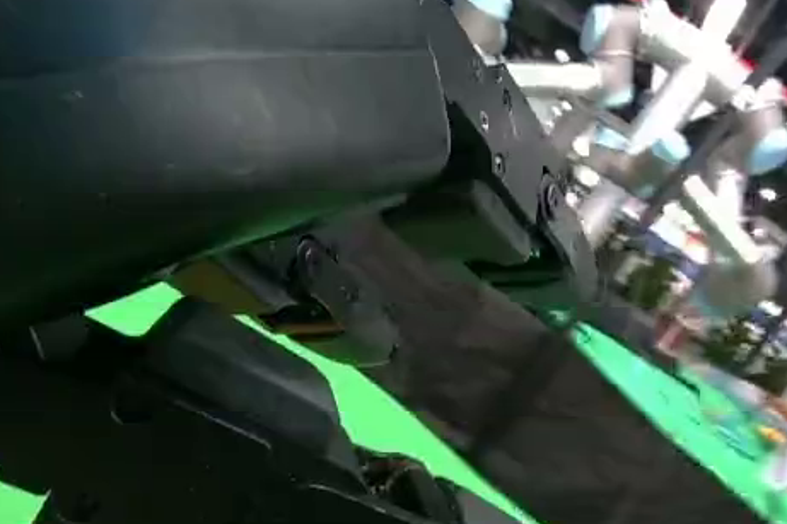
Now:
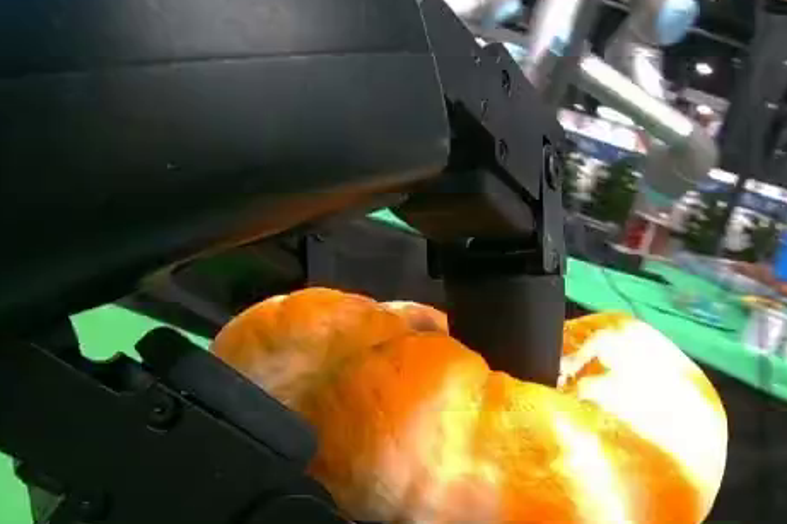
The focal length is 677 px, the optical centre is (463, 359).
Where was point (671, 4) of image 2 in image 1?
[771, 138]
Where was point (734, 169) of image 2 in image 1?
[782, 304]
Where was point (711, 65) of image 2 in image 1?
[775, 192]
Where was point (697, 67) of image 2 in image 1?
[761, 191]
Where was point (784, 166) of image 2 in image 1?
out of view
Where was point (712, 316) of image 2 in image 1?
[735, 438]
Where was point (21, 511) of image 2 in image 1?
hidden
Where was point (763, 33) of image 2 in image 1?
out of view
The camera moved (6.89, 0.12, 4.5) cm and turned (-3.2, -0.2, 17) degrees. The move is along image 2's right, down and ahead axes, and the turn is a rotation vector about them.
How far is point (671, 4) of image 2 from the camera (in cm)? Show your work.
Same point in image 1: (771, 138)
Lens distortion: small
Without the rotation = (771, 138) rotated by (3.2, 0.2, -17) degrees = (695, 12)
Parallax in x = 695 − 671 = 24 px
Pixels from centre = 695 − 463 = 232 px
Depth = (focal length × move right − pixels from centre × move ahead) ÷ parallax = (677 × 6.89 − 232 × 4.5) ÷ 24 = (4664.53 − 1044) ÷ 24 = 3620.53 ÷ 24 = 150.9 cm
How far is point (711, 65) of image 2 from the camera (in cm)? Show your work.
Same point in image 1: (775, 192)
Lens distortion: small
Without the rotation = (775, 192) rotated by (3.2, 0.2, -17) degrees = (714, 65)
Parallax in x = 714 − 711 = 3 px, too small to triangulate
Depth ≈ 461.2 cm
